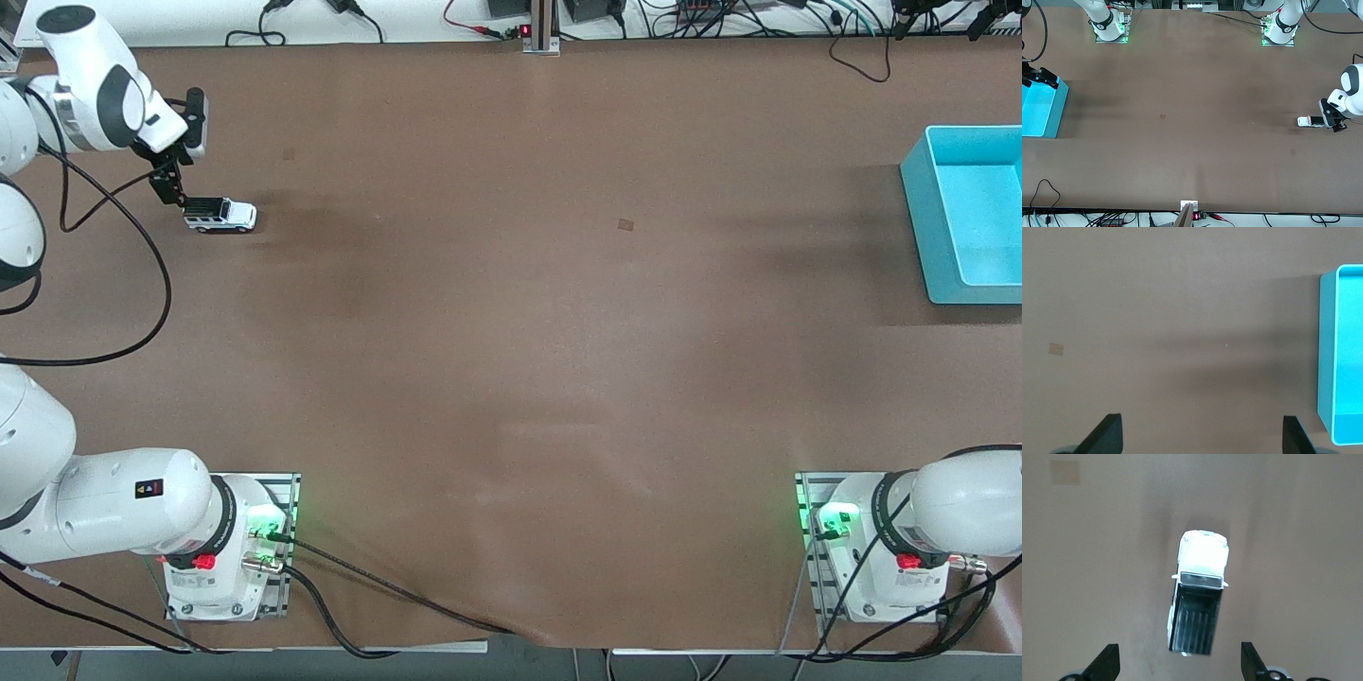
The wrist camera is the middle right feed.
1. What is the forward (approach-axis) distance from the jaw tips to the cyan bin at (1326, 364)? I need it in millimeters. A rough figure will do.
344
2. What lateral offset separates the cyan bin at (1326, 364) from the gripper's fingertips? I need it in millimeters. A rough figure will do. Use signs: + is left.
-209
